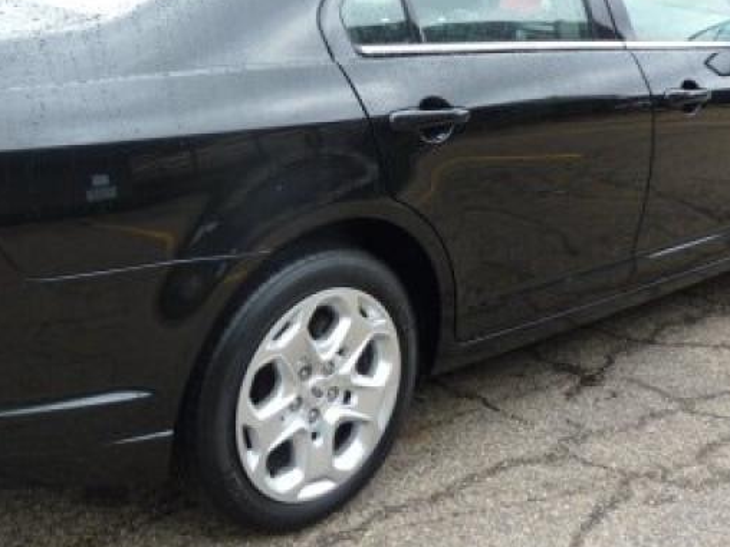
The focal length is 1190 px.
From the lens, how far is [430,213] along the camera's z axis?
289 centimetres

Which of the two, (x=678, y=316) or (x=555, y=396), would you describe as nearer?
(x=555, y=396)

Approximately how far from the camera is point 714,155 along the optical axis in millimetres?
3867

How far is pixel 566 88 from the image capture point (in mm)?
3246

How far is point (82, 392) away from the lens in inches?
92.7

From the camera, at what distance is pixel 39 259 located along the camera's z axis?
2202 millimetres

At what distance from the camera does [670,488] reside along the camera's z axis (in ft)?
10.4

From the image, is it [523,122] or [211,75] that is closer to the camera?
[211,75]

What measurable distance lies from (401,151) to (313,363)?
53 centimetres

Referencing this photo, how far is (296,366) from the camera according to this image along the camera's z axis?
2.72 m

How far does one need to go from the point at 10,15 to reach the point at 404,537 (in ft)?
4.93

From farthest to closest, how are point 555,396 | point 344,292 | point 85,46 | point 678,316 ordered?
point 678,316, point 555,396, point 344,292, point 85,46

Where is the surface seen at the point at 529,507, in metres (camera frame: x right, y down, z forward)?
(0.40, 0.58, 3.04)

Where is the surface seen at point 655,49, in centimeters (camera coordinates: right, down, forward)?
(86, -67, 360)

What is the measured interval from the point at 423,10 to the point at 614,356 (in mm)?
1578

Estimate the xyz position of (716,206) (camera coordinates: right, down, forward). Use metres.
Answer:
(1.13, -0.22, 3.96)

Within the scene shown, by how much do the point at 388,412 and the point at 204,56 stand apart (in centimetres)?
103

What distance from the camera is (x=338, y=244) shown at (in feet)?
9.12

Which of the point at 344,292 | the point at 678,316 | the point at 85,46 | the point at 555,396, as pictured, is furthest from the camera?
the point at 678,316

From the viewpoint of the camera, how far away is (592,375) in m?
3.88

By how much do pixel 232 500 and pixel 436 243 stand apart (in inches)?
31.4

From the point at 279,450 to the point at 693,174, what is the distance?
1726 mm

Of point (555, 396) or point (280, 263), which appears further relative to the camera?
point (555, 396)
